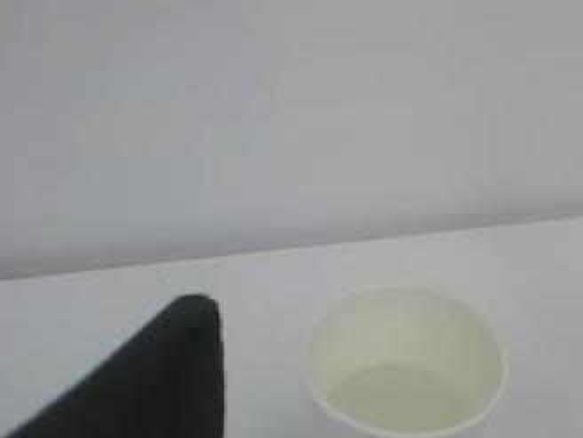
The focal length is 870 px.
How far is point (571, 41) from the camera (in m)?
0.590
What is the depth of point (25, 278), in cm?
55.8
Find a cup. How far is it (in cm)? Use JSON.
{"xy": [406, 369], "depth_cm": 39.3}
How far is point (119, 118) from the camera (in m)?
0.547
